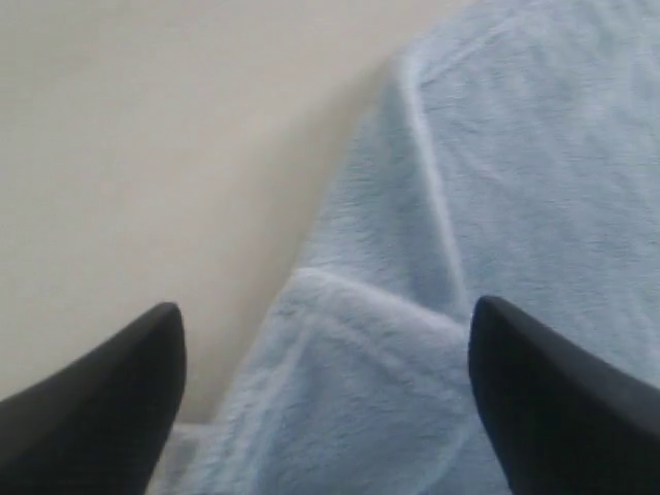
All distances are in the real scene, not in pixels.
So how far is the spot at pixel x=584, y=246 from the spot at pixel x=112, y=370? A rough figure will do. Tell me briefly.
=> Best guess: 207 mm.
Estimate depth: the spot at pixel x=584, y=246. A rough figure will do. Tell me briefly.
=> Roughly 227 mm from the viewpoint.
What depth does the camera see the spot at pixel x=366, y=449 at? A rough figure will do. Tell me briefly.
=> The camera is 175 mm from the spot at pixel x=366, y=449.
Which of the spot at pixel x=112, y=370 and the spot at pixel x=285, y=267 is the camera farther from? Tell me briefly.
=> The spot at pixel x=285, y=267 is more distant.
